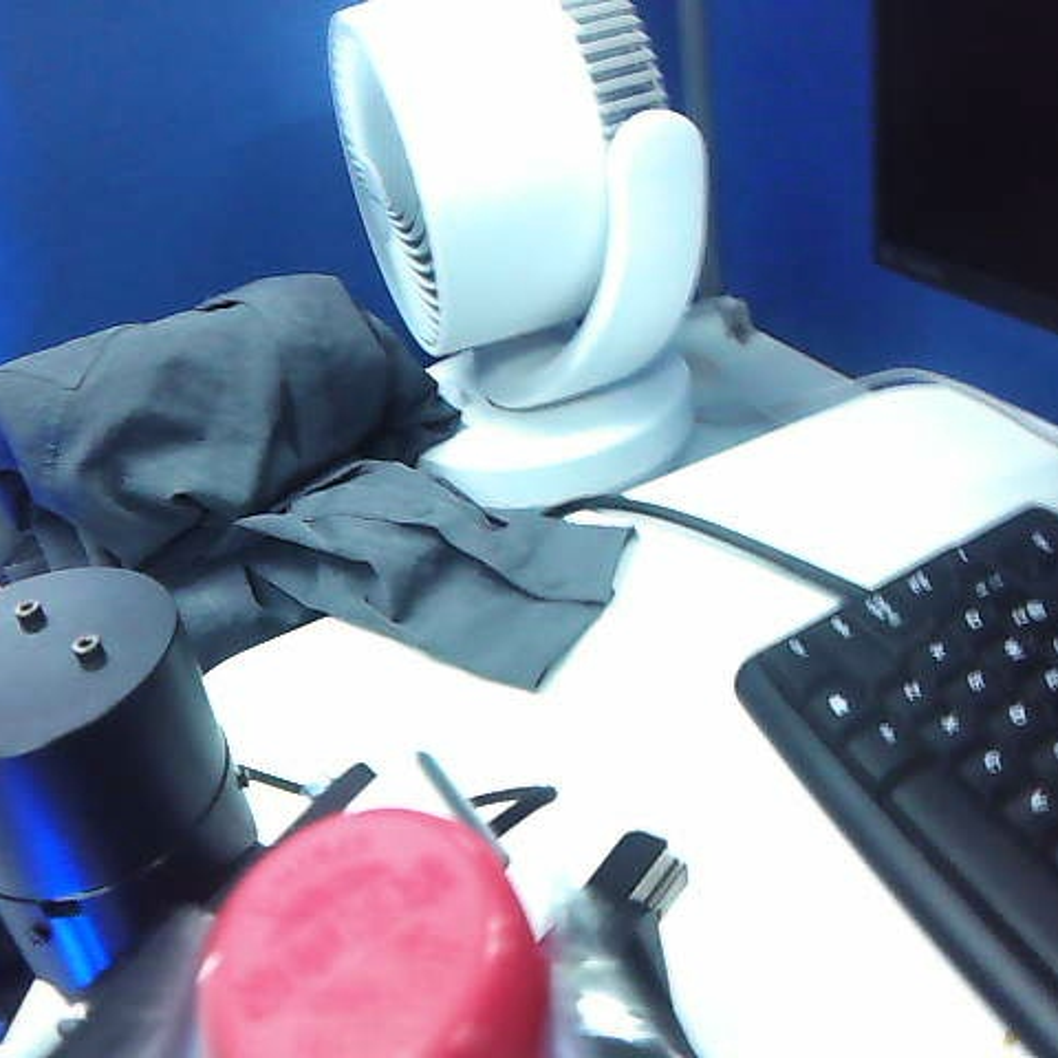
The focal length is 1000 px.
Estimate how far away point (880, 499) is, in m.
0.49
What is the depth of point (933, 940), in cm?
31.2
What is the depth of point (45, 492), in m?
0.48
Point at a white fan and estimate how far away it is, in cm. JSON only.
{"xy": [523, 221], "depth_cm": 50.5}
